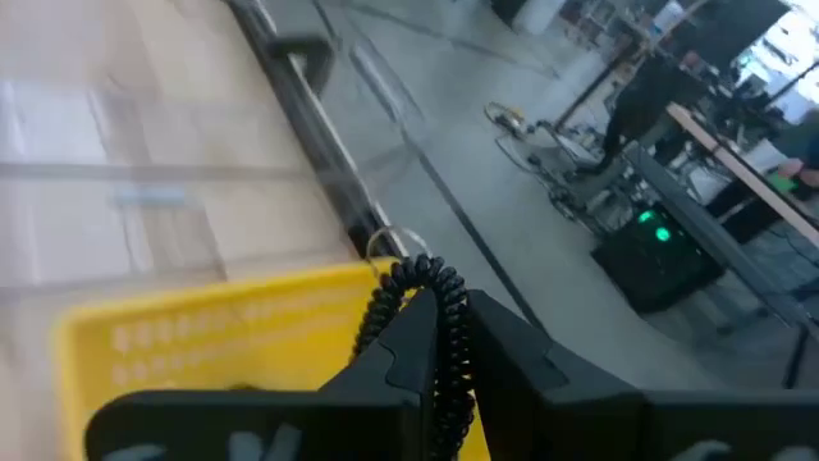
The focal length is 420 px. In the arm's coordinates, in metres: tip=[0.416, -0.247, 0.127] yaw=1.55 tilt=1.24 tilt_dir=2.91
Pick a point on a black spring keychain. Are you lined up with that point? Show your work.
Black spring keychain: at (452, 352)
Where the gripper would land if lowered straight down: below the picture
Offset right in the picture ≈ -0.002 m
Offset up in the picture ≈ -0.015 m (measured parallel to the ground, though from here the point appears above the landing spot)
Picture right, in the arm's axes = (cos(yaw), sin(yaw)) = (cos(1.55), sin(1.55)) = (0.021, 1.000)
Picture up, in the arm's axes = (-sin(yaw), cos(yaw)) = (-1.000, 0.021)
Move = offset right × picture right + offset up × picture up = -0.002 × (0.021, 1.000) + (-0.015) × (-1.000, 0.021) = (0.015, -0.002) m
Goal = tip + move = (0.416, -0.247) + (0.015, -0.002) = (0.431, -0.249) m
Length of the move = √(0.015² + (-0.002)²) = 0.015 m
Lined up (within 0.02 m)? 0.015 < 0.02, so yes
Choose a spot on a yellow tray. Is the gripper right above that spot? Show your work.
Yellow tray: at (219, 338)
Where the gripper would land if lowered straight down: below the picture
Offset right in the picture ≈ -0.044 m
Offset up in the picture ≈ 0.035 m
Picture right, in the arm's axes = (cos(yaw), sin(yaw)) = (cos(1.55), sin(1.55)) = (0.021, 1.000)
Picture up, in the arm's axes = (-sin(yaw), cos(yaw)) = (-1.000, 0.021)
Move = offset right × picture right + offset up × picture up = -0.044 × (0.021, 1.000) + 0.035 × (-1.000, 0.021) = (-0.036, -0.043) m
Goal = tip + move = (0.416, -0.247) + (-0.036, -0.043) = (0.380, -0.290) m
Length of the move = √((-0.036)² + (-0.043)²) = 0.056 m
Lined up (within 0.02 m)? 0.056 ≥ 0.02, so no
